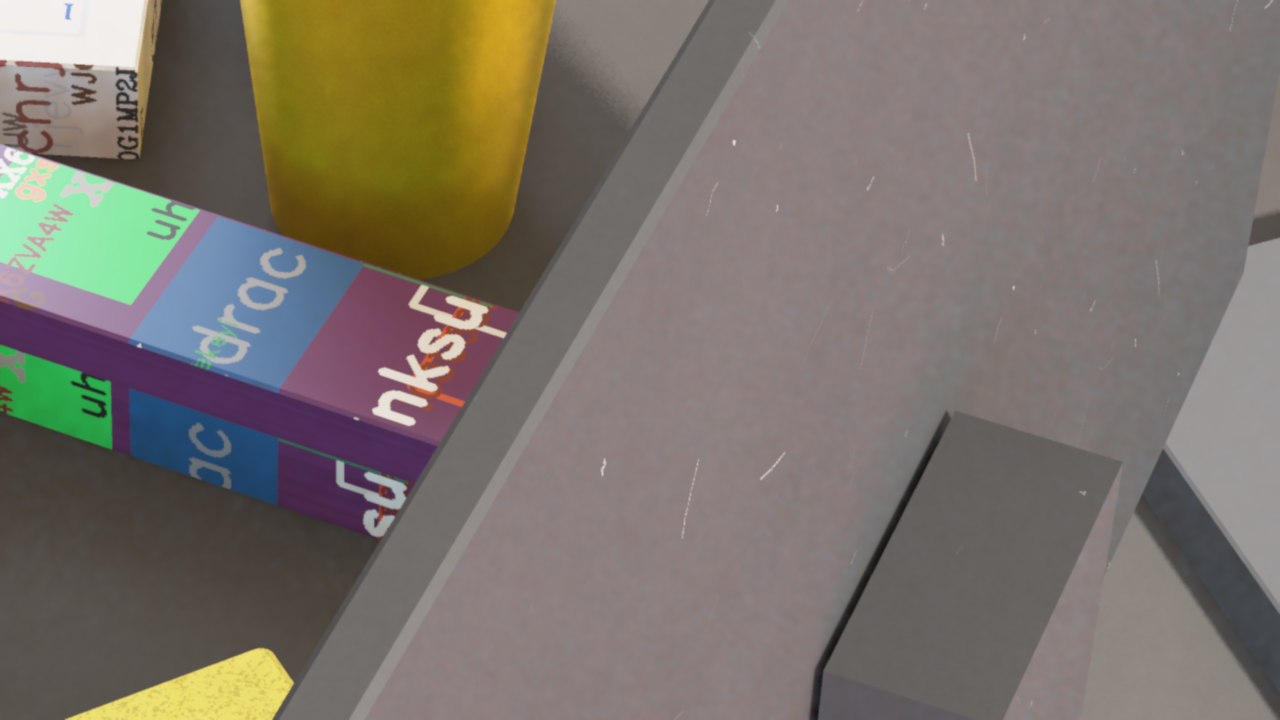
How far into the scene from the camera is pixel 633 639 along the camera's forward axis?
59.3 centimetres

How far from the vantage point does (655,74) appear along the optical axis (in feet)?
4.001

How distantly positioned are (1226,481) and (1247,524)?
1.3cm

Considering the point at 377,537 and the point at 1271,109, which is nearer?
the point at 1271,109

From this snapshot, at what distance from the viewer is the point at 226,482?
111.2cm

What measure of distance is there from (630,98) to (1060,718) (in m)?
0.480

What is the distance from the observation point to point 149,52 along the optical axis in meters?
1.200

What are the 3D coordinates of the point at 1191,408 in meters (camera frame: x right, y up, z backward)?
(0.118, -0.010, -1.118)

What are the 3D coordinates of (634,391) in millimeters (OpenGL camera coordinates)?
(-1, -3, -558)

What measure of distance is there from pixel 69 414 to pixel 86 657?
65 mm

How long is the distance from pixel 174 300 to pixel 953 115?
0.445 metres

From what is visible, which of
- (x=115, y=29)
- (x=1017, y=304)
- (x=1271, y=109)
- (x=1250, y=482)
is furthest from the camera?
(x=115, y=29)

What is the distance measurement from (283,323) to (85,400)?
47mm

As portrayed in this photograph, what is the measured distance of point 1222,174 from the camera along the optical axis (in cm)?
93.9

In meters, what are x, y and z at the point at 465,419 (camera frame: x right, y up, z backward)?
(-0.017, -0.006, -0.522)

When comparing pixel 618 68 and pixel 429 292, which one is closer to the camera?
pixel 429 292

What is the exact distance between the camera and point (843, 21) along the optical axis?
60.2 centimetres

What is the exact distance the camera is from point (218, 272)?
3.647 ft

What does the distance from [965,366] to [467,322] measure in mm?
368

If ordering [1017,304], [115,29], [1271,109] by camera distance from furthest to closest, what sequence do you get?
[115,29], [1271,109], [1017,304]

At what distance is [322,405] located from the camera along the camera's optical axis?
1085 millimetres

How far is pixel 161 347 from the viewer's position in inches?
43.07

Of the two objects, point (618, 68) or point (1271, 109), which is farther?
point (618, 68)
